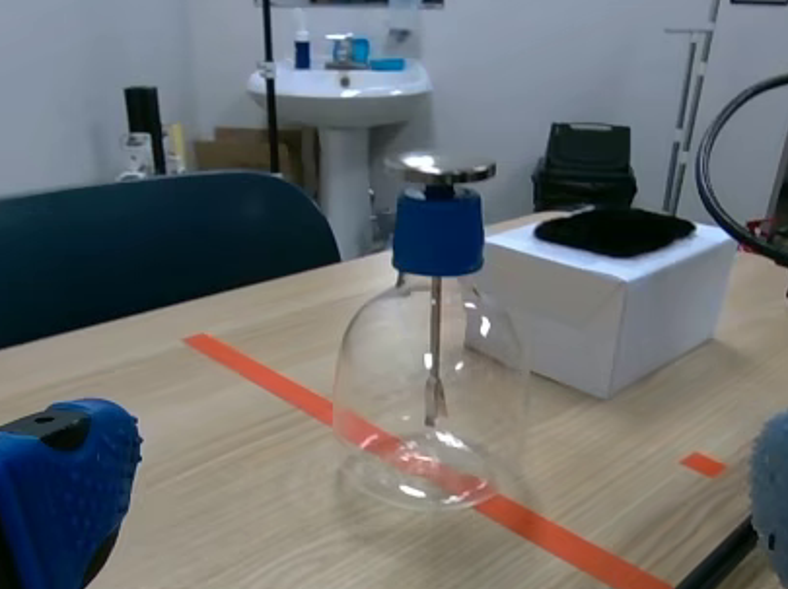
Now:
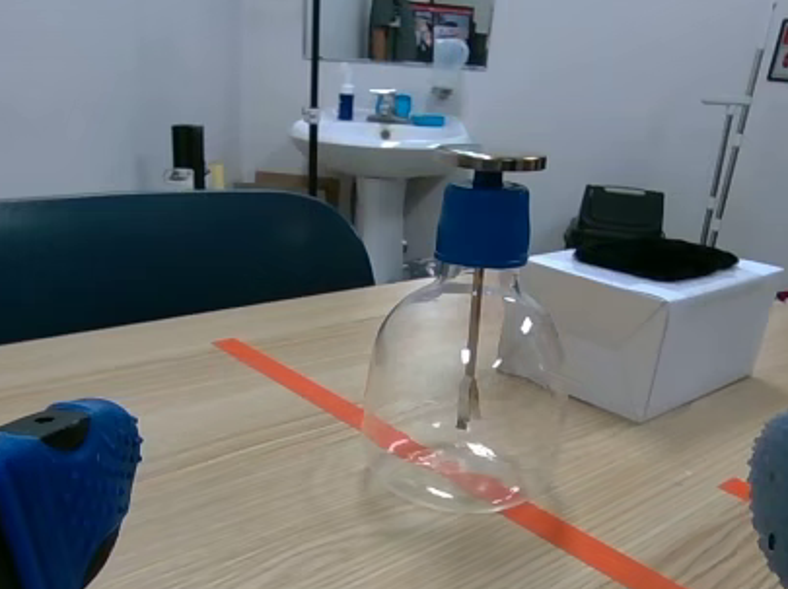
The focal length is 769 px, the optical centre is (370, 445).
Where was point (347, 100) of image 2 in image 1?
[303, 47]
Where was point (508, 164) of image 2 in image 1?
[458, 176]
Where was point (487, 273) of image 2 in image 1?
[444, 280]
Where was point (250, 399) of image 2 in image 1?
[222, 400]
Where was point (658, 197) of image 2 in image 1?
[625, 132]
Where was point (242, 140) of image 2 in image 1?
[198, 95]
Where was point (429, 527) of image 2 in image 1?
[402, 528]
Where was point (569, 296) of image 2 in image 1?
[530, 279]
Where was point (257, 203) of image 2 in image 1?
[219, 186]
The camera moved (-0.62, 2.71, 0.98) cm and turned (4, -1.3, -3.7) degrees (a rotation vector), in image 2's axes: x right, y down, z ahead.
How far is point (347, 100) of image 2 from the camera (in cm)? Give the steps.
Match in image 1: (303, 47)
Lens distortion: small
With the camera's turn undone = (303, 47) rotated by (-4, 1.3, 3.7) degrees = (346, 110)
Parallax in y = 110 − 100 = 10 px
Pixels from centre = 110 − 445 = -335 px
Depth = (focal length × move down − pixels from centre × move ahead) / parallax = (769 × 2.71 − (-335) × 0.98) / 10 = (2083.99 − (-328.3)) / 10 = 2412.29 / 10 = 241.2 cm
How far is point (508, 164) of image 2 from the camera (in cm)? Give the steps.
Match in image 1: (458, 176)
Lens distortion: small
With the camera's turn undone = (458, 176) rotated by (-4, 1.3, 3.7) degrees = (489, 241)
Parallax in y = 241 − 164 = 77 px
Pixels from centre = 241 − 445 = -204 px
Depth = (focal length × move down − pixels from centre × move ahead) / parallax = (769 × 2.71 − (-204) × 0.98) / 77 = (2083.99 − (-199.92)) / 77 = 2283.91 / 77 = 29.7 cm
